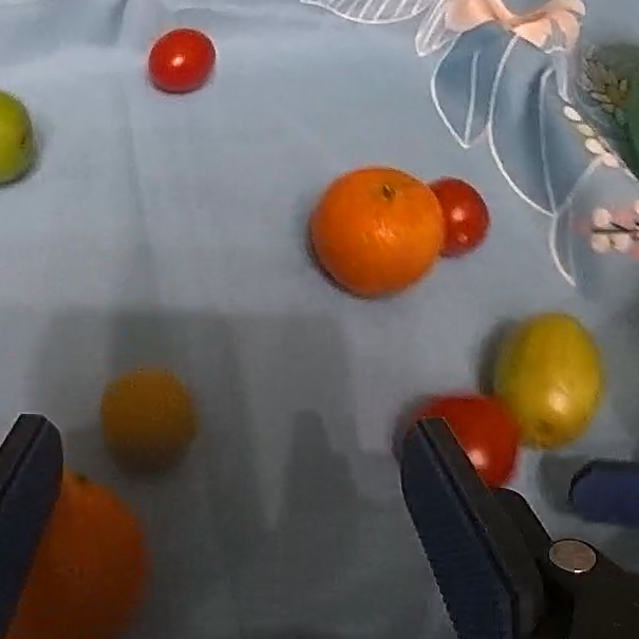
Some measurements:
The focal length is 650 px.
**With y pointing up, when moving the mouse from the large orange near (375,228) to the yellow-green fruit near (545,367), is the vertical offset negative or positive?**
Negative

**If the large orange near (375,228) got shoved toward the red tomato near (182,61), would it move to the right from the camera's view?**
No

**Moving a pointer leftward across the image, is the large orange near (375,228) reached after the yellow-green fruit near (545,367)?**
Yes

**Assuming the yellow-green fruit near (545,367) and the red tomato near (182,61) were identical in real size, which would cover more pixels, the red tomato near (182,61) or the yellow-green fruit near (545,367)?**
The yellow-green fruit

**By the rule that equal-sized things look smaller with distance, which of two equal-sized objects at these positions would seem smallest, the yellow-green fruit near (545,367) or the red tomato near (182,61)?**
The red tomato

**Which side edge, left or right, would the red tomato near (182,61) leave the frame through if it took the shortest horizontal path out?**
Left

